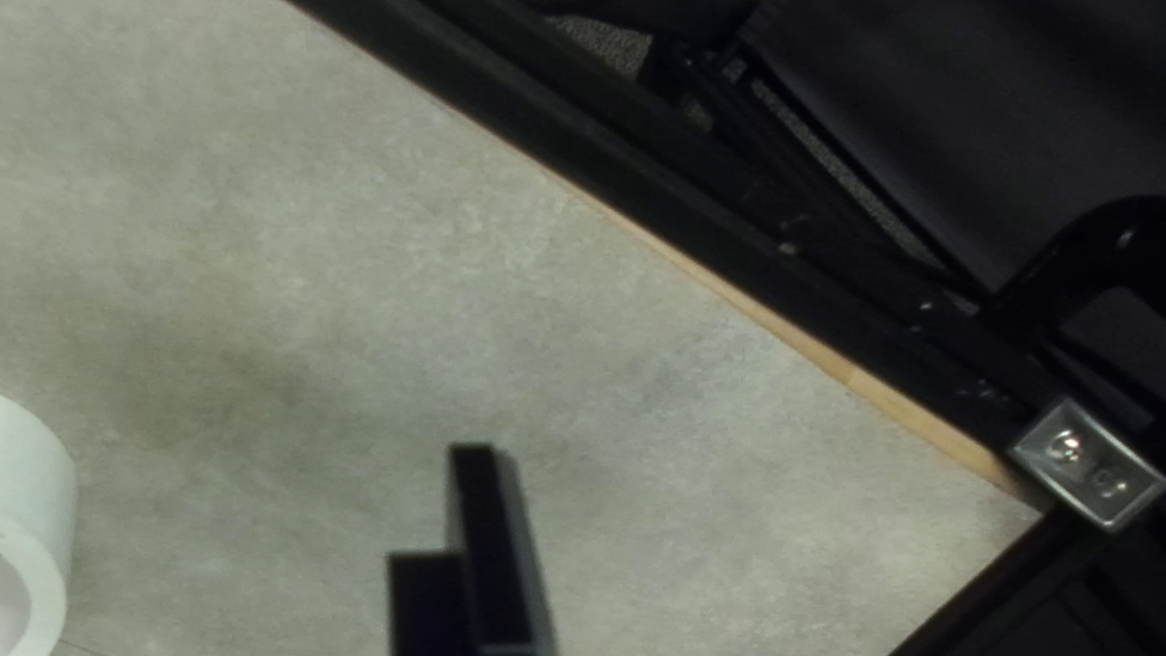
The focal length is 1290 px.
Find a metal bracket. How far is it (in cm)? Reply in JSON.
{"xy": [1069, 451], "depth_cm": 32.1}
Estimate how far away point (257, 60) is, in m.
0.246
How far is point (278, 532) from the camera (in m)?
0.314
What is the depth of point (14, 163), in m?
0.251
